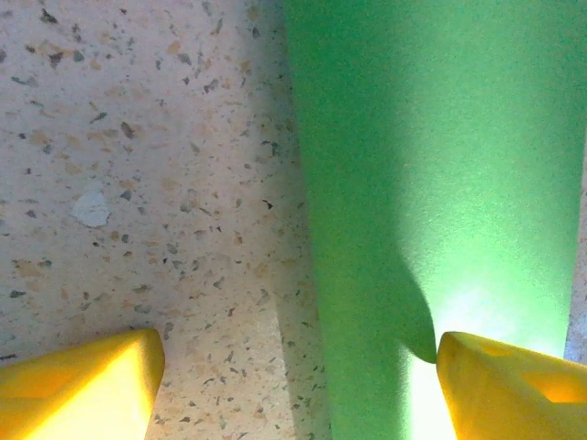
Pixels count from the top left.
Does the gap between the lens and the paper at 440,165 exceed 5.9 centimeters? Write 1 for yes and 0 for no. 1
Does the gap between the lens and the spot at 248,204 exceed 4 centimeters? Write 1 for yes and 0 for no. 1
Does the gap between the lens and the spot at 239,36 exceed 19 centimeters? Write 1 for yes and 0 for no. 0
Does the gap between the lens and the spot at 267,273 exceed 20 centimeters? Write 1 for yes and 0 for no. 0
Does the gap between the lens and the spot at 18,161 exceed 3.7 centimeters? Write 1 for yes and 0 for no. 1
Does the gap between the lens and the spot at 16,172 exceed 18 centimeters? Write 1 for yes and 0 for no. 0
